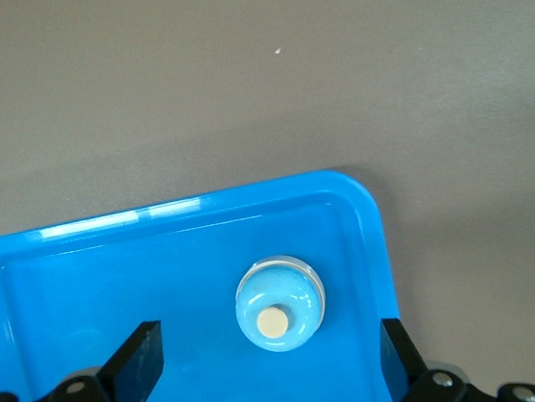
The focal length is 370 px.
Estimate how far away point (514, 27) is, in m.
0.244
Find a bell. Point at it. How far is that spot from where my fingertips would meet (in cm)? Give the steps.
Where the fingertips would meet: pixel (270, 326), depth ≈ 16.4 cm
Bell: pixel (279, 303), depth ≈ 23.8 cm
Forward = object depth - fingertip depth = 23.8 - 16.4 = 7.4 cm
Right of the fingertips ≈ 0.0 cm
Down from the fingertips ≈ 1.2 cm
Total distance = √(forward² + right² + down²) = √(7.4² + 0.0² + 1.2²) = 7.5 cm
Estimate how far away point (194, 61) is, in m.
0.270
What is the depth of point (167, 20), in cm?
27.0
